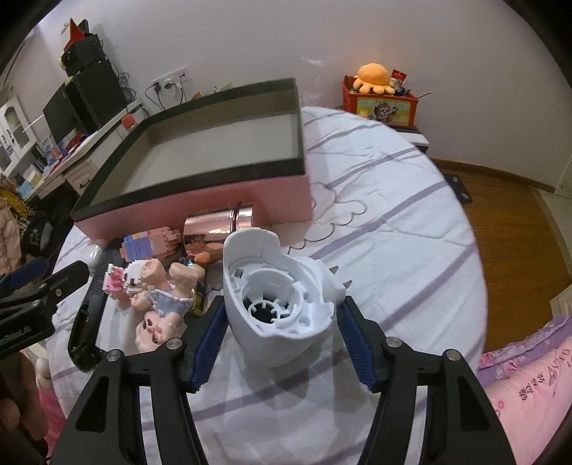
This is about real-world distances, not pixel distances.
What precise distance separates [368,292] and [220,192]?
0.409 feet

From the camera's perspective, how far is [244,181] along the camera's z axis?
0.482 feet

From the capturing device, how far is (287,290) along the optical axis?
100 mm

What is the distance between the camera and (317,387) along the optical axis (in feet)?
0.35

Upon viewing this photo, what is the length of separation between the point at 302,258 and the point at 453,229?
0.472 ft

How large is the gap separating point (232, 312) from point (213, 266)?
0.09 meters

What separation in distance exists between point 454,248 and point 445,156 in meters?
1.47

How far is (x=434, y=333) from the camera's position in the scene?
108 millimetres

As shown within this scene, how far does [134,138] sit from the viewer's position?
0.28 metres

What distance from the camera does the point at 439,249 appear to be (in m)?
0.14

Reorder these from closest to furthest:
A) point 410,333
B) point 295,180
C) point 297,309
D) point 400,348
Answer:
1. point 400,348
2. point 297,309
3. point 410,333
4. point 295,180

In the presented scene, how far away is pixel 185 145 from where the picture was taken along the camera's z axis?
0.975 feet

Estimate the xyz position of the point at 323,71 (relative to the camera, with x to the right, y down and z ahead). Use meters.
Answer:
(0.182, -0.757, 0.732)

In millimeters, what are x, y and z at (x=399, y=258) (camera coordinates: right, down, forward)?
(85, 10, 143)

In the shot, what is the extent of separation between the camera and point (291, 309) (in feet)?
0.32

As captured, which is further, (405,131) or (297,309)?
(405,131)

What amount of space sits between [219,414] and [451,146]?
1641mm

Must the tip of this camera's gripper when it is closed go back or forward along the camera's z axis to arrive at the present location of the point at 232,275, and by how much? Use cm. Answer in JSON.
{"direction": "back", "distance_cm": 3.4}

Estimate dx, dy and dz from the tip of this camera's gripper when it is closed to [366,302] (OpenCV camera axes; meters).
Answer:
(0.053, 0.000, 0.002)

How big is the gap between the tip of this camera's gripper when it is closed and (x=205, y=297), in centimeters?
6.2

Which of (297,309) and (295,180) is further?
(295,180)

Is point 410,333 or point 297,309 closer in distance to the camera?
point 297,309

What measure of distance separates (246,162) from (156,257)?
145mm

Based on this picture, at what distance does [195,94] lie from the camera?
0.93 m

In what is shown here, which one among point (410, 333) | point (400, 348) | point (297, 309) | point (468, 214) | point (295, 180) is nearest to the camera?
point (400, 348)

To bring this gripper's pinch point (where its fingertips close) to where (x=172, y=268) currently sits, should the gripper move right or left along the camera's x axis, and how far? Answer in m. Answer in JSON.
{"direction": "left", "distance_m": 0.064}

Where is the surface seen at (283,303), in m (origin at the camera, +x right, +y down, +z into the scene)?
(0.001, 0.027, 0.100)
